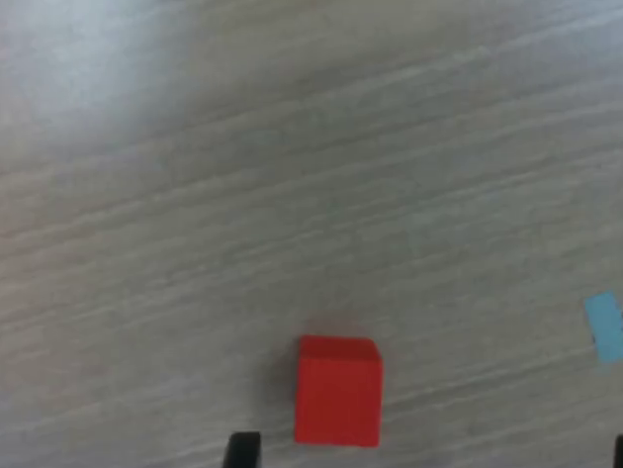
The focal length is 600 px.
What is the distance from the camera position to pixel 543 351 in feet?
0.665

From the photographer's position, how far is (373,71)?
189 mm

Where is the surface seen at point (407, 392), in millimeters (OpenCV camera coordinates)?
(32, 53, 203)

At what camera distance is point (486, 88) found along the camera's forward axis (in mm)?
191

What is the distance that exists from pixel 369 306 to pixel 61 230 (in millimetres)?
102

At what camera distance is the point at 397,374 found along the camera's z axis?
0.202m

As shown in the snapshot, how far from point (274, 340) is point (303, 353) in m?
0.022

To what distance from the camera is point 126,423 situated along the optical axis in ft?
0.662

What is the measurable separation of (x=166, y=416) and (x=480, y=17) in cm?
16.2

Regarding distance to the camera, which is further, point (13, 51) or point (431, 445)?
point (431, 445)

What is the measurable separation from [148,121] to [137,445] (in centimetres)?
10.7

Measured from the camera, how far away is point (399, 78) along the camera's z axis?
0.190 metres

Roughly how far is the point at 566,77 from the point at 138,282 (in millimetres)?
150

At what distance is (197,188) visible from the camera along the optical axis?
19.2 centimetres

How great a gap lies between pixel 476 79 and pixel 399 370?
97 millimetres

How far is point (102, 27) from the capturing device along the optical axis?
18.5 cm

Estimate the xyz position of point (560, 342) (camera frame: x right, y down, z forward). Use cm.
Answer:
(8.2, 3.6, 20.2)

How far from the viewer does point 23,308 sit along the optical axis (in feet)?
0.642

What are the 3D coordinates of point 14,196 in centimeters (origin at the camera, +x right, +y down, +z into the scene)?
(-9.3, -1.2, 19.1)
